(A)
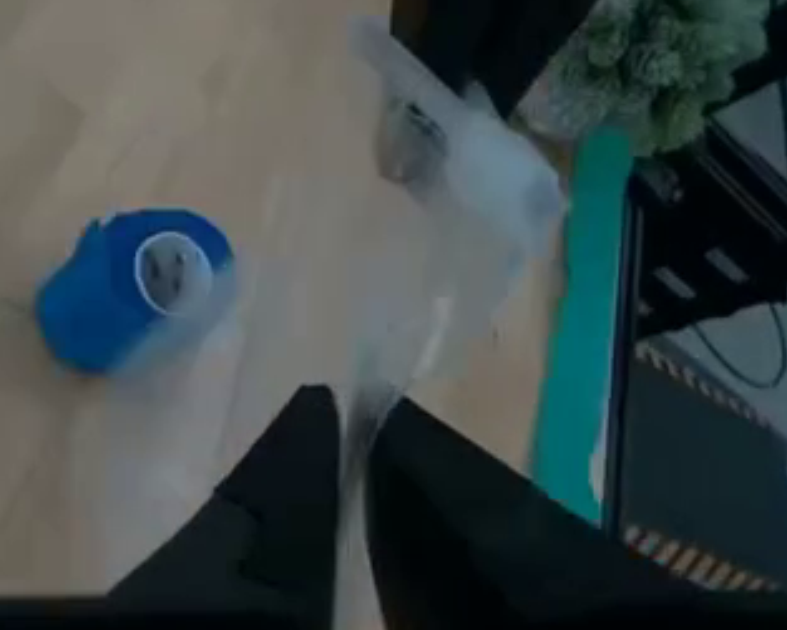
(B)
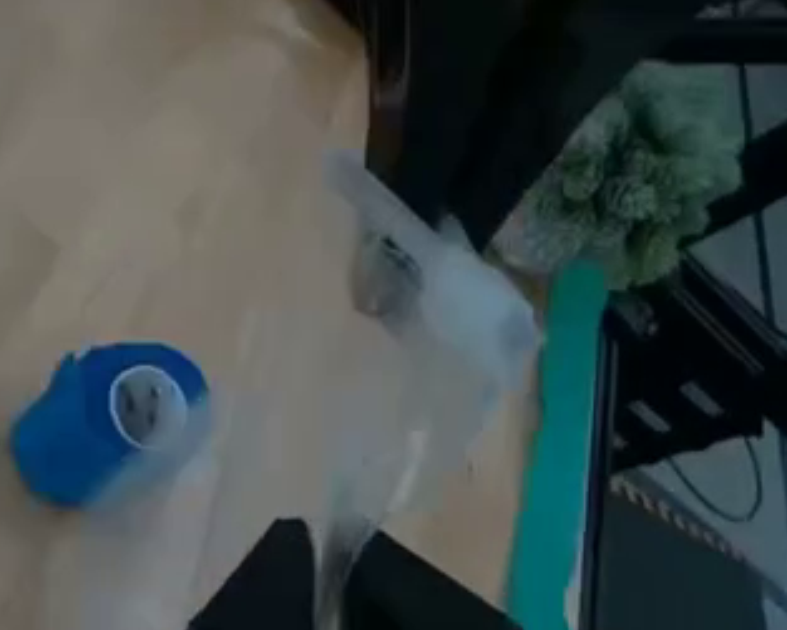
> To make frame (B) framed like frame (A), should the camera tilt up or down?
down
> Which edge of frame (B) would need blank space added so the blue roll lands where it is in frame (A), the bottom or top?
bottom
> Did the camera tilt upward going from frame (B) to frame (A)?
no
